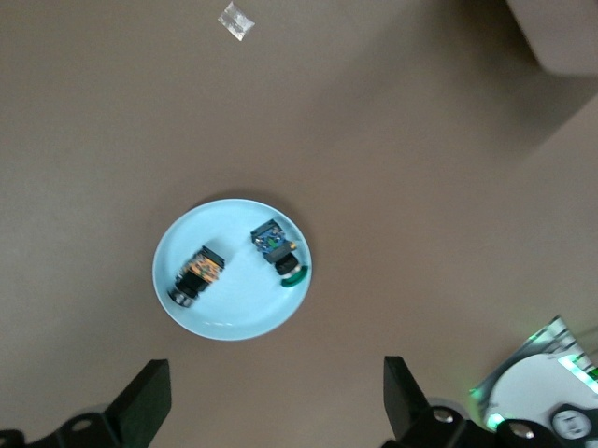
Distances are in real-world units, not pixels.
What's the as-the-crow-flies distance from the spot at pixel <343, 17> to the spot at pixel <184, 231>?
~29.3 centimetres
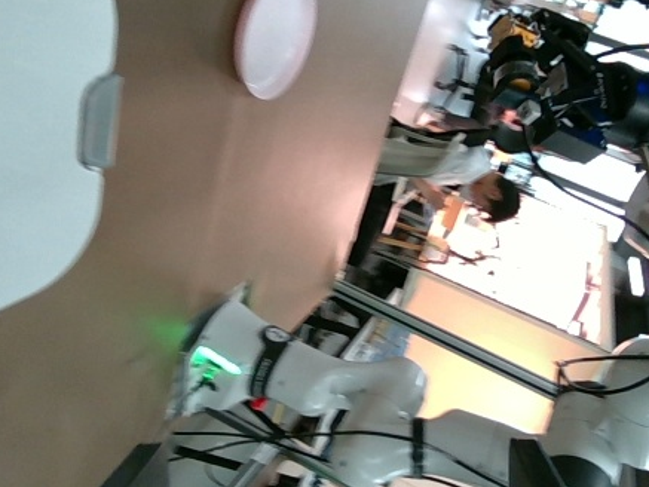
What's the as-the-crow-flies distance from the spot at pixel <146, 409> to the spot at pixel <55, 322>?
~34.0 centimetres
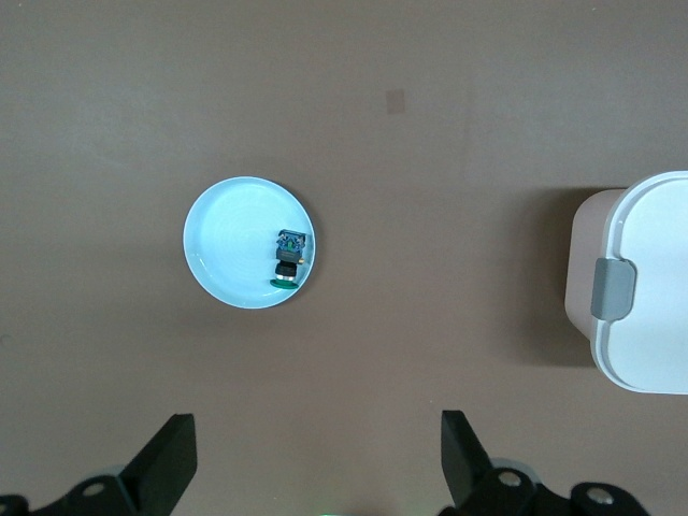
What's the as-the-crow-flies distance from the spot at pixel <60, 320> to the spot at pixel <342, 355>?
~43.4 centimetres
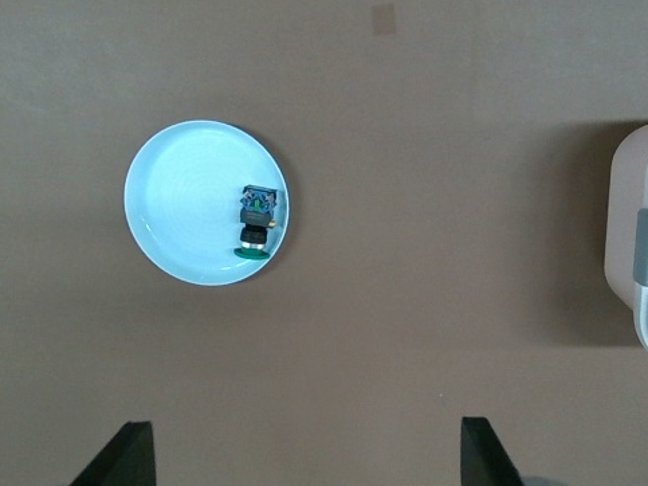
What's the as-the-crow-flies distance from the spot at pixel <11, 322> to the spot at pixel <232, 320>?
~27.8 centimetres
